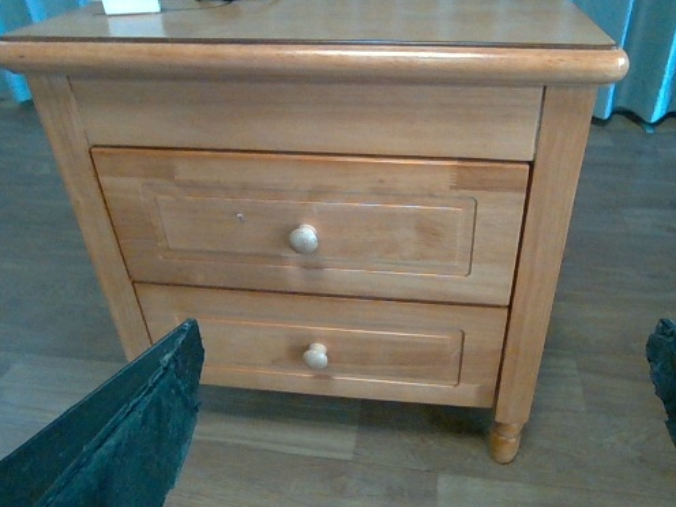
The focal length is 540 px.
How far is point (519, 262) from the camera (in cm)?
47.7
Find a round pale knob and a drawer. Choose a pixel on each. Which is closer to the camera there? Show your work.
Round pale knob: pixel (318, 353), depth ≈ 54.7 cm
Drawer: pixel (402, 231), depth ≈ 47.1 cm
Compare the depths: 47.1 < 54.7
Answer: drawer
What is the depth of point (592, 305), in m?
0.87
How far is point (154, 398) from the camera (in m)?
0.08
